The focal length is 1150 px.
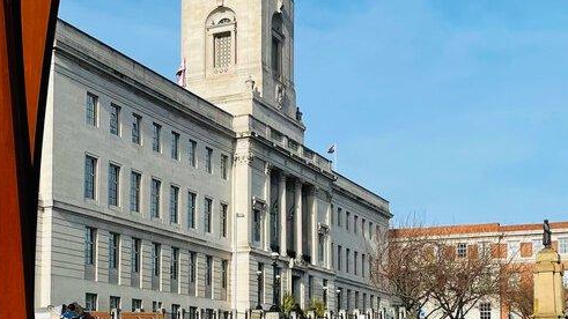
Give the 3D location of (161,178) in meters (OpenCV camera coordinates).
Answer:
(-6.77, 1.06, 63.38)

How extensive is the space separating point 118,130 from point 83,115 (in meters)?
4.14

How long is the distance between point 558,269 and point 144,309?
71.7 ft

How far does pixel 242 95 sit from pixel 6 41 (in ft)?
198

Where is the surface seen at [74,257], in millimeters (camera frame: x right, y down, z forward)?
(-9732, 4562, 53087)

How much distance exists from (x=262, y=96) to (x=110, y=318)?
3799cm

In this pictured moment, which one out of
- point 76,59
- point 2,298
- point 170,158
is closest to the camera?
point 2,298

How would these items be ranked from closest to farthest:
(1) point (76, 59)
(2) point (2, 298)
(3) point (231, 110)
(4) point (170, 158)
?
(2) point (2, 298)
(1) point (76, 59)
(4) point (170, 158)
(3) point (231, 110)

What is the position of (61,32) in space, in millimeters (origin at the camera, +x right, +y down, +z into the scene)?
(-10240, -5851, 52429)

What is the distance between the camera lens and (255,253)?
243ft

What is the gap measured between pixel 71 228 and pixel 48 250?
2601 mm

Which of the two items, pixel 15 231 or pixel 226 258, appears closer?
pixel 15 231

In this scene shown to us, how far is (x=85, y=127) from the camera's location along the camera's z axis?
54.8 metres

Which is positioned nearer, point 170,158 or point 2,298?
point 2,298

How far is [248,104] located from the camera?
251ft

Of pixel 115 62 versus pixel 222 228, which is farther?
pixel 222 228

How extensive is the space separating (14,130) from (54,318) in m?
30.7

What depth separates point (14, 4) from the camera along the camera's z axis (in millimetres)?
17800

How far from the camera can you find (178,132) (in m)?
66.1

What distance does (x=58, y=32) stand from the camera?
171 feet

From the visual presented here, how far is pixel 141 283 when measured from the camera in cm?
6030

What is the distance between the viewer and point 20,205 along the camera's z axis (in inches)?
678

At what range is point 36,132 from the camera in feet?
58.7
